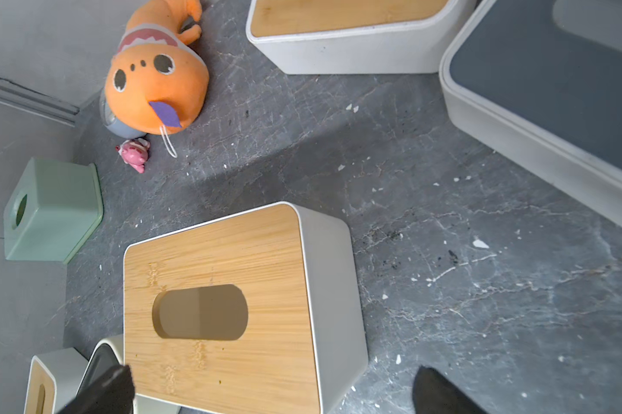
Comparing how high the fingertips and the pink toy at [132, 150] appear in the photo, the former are lower.
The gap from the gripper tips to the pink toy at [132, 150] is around 0.43 m.
